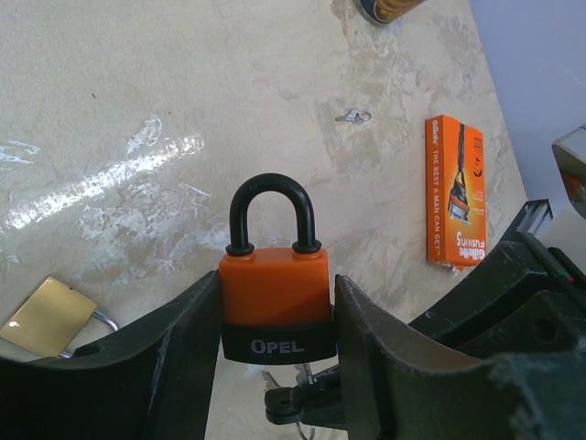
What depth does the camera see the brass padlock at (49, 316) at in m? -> 0.190 m.
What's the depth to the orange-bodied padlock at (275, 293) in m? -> 0.132 m.
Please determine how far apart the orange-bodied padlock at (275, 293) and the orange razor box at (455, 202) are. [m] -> 0.361 m.
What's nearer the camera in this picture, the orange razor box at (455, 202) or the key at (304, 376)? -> The key.
